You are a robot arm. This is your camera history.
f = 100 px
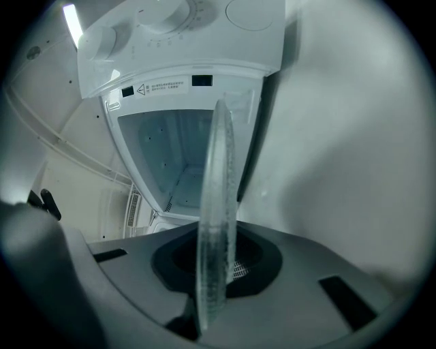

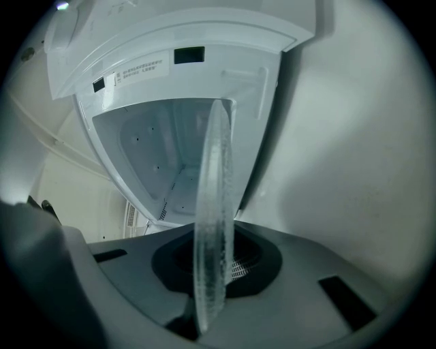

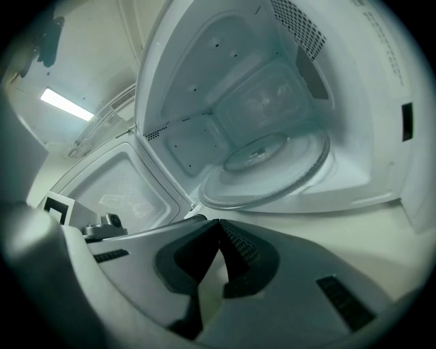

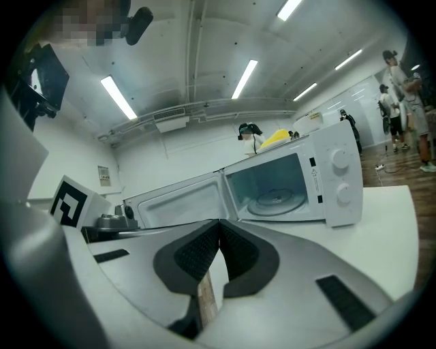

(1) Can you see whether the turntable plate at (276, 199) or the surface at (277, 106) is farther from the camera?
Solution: the surface at (277, 106)
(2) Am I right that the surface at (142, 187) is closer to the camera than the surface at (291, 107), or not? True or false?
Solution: true
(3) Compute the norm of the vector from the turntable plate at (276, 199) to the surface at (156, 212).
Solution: approximately 45 centimeters
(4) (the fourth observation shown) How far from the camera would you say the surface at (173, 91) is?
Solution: approximately 216 centimeters
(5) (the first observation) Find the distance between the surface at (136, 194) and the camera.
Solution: approximately 227 centimeters
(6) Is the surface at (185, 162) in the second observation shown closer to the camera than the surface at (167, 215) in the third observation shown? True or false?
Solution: false
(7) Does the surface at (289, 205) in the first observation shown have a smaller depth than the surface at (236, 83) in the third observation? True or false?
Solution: true
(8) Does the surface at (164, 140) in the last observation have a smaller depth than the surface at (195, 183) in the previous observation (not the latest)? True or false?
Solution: false
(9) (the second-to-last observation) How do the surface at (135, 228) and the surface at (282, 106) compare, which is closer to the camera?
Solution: the surface at (135, 228)
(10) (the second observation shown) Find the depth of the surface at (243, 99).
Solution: approximately 7 centimeters
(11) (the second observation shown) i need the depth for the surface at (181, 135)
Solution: approximately 35 centimeters
